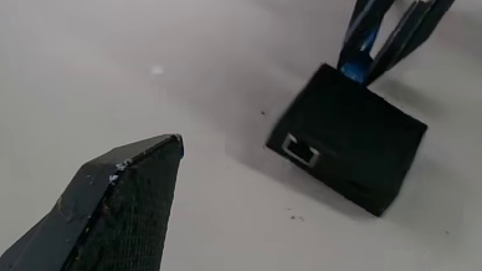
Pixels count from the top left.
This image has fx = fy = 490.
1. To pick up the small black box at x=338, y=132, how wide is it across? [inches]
2.2 in
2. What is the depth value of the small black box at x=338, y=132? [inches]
8.0 in
